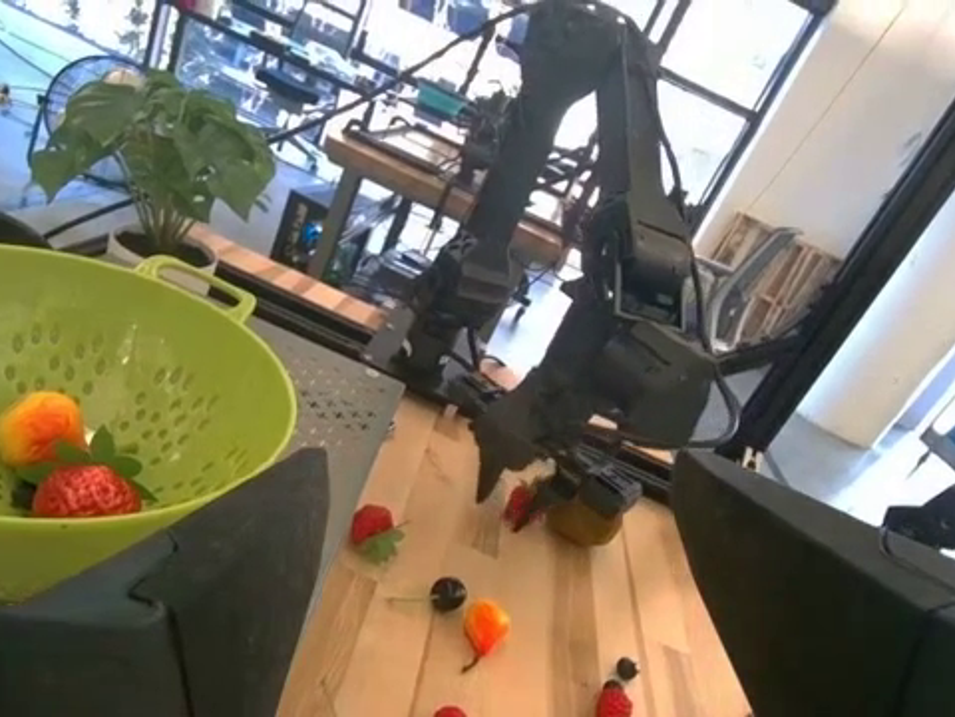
1. If the orange-yellow berry-sized fruit at <40, 425> were knocked straight sideways toward the farther of the photo's left and right edges, which edge would it head for, left or right?
Right
2. If a waterline drawn on the image rose steadily from its bottom edge, which of the orange-yellow berry-sized fruit at <40, 425> or the dark round berry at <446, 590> would it reach last?
The orange-yellow berry-sized fruit
3. Moving a pointer leftward across the image, is the strawberry at <84, 490> reached after the dark round berry?
Yes
4. Leaving out the nearer of the orange-yellow berry-sized fruit at <40, 425> and the dark round berry to the camera, is the orange-yellow berry-sized fruit at <40, 425> the one left?
No
5. If a portrait-mode effect kept the foreground crisp and blurred the background, which of the dark round berry or the orange-yellow berry-sized fruit at <40, 425> would end up blurrier?
The dark round berry
6. If an object at the centre and the orange-yellow berry-sized fruit at <40, 425> were listed from left to right, would the orange-yellow berry-sized fruit at <40, 425> be listed before or after the centre object?
Before
